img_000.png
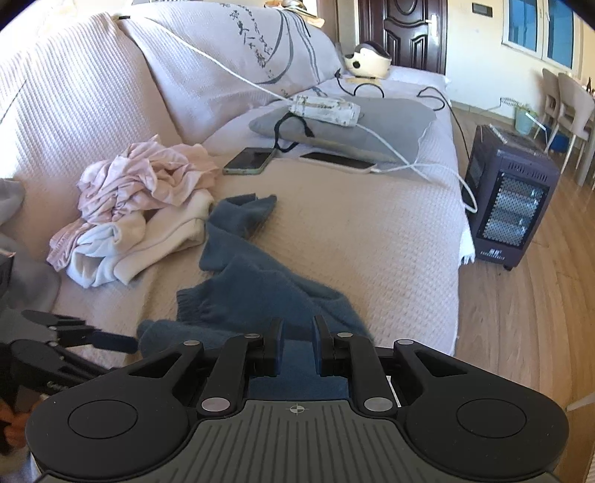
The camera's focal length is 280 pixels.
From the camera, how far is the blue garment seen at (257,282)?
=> Approximately 26.9 centimetres
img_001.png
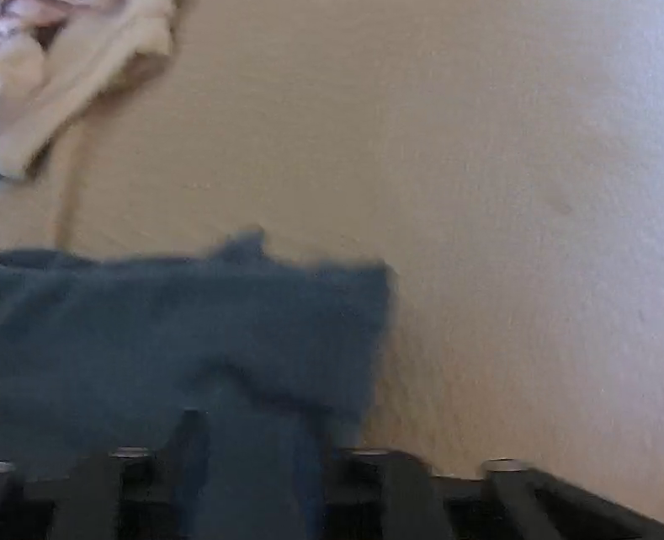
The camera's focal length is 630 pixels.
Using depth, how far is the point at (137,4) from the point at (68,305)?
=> Approximately 25.4 centimetres
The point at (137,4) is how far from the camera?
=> Approximately 40.9 centimetres
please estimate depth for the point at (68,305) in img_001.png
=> Approximately 26.5 centimetres
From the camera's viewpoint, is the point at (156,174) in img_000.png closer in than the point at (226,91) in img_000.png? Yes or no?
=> Yes
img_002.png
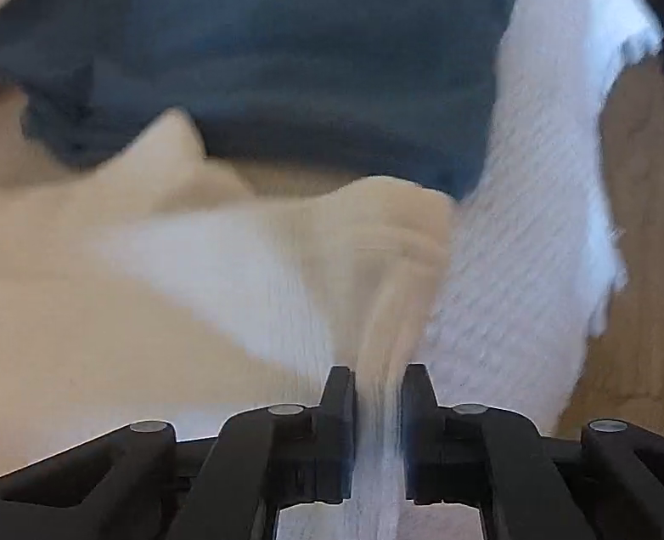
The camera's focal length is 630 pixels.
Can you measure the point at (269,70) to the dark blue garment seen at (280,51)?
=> Approximately 1.2 centimetres
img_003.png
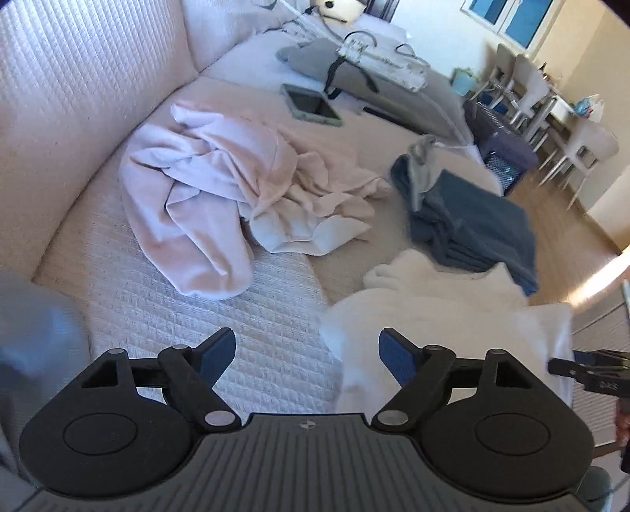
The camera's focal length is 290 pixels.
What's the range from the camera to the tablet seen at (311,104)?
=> Approximately 42.9 centimetres
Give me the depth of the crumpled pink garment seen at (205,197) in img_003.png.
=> Approximately 24.6 centimetres
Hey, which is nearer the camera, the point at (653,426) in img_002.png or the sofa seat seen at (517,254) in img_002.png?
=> The sofa seat seen at (517,254) in img_002.png
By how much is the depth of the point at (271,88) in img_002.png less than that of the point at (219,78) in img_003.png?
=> 17.9 centimetres
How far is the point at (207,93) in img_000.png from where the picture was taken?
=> Approximately 63.4 centimetres
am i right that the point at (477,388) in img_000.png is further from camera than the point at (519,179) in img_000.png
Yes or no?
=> No
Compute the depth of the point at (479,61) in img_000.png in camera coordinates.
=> Approximately 208.5 centimetres
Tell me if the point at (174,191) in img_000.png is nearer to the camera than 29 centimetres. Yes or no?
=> No
